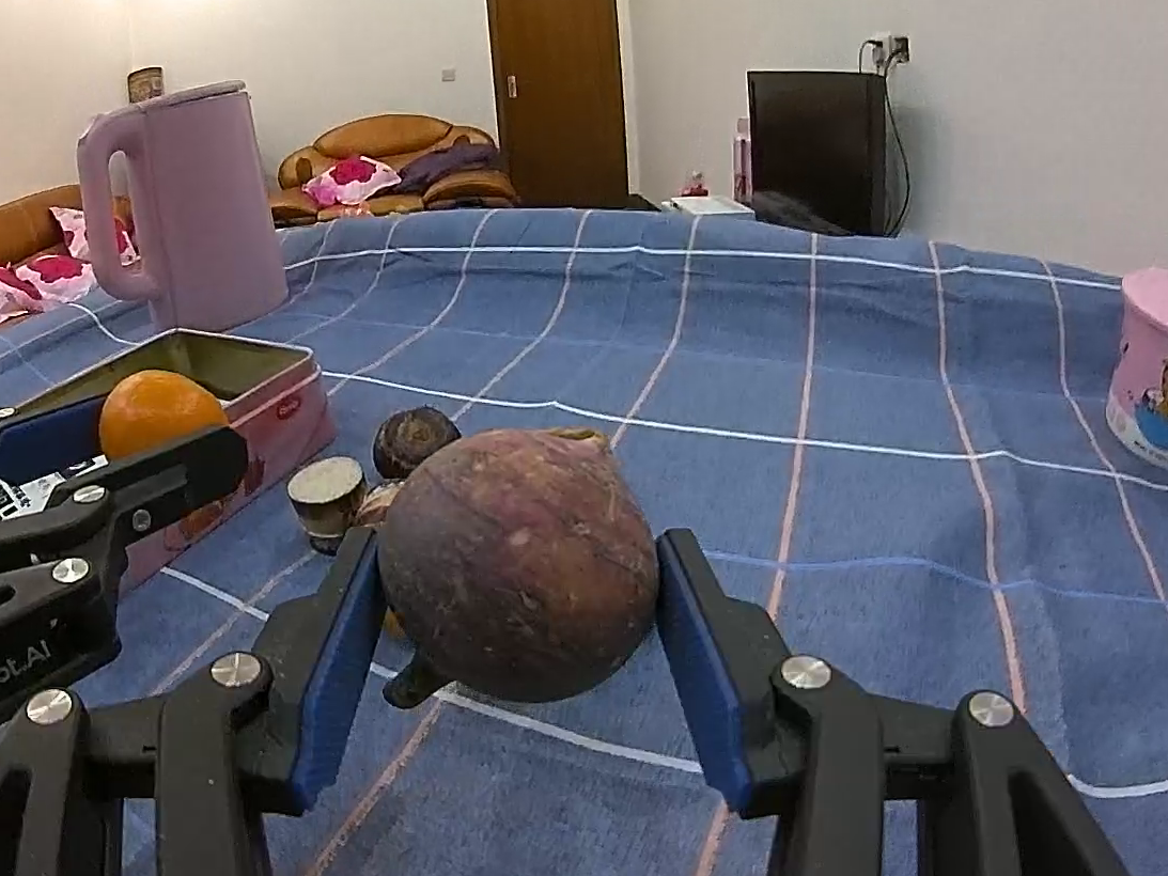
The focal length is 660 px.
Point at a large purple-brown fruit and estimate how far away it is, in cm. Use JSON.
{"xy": [522, 577], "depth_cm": 9.1}
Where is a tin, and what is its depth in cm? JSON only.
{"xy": [283, 403], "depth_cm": 30.5}
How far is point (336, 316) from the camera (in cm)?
52.2
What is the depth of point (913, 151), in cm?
139.5
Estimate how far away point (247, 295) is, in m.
0.548
